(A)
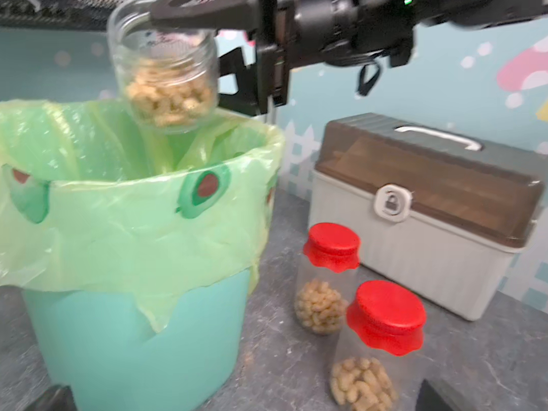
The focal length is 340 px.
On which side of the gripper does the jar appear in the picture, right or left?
Right
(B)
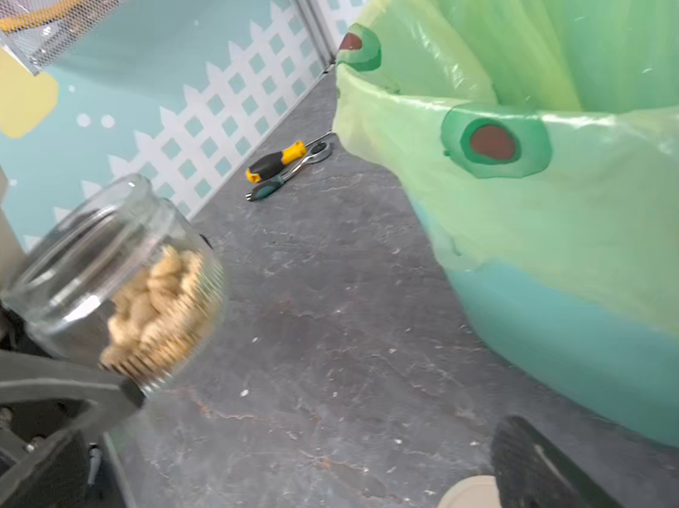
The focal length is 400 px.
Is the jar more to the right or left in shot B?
Left
